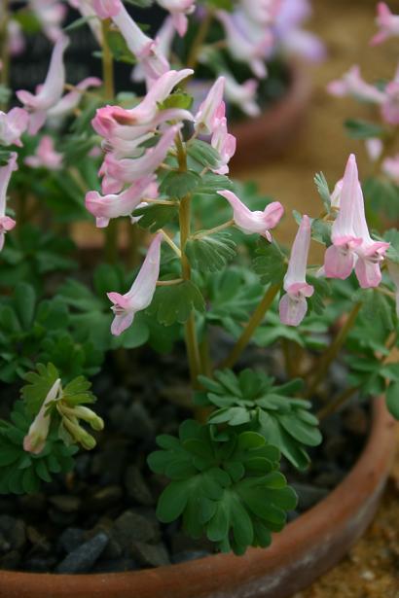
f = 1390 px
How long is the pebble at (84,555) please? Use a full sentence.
The real-world length of the pebble at (84,555) comes to approximately 1.4 cm.

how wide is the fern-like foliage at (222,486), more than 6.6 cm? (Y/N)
N

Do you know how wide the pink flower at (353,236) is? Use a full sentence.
Edge to edge, the pink flower at (353,236) spans 1.1 cm.

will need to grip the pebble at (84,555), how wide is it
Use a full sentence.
The estimated width of the pebble at (84,555) is 0.5 cm.

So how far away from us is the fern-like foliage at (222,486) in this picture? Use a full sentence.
The fern-like foliage at (222,486) appears at a camera distance of 29.9 cm.

